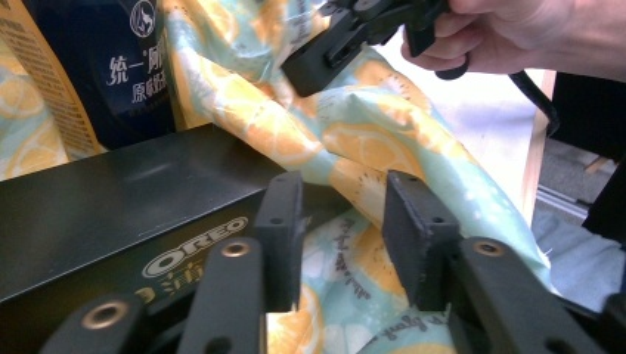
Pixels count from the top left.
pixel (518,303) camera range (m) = 0.052
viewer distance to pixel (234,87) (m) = 0.119
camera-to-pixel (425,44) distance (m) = 0.179
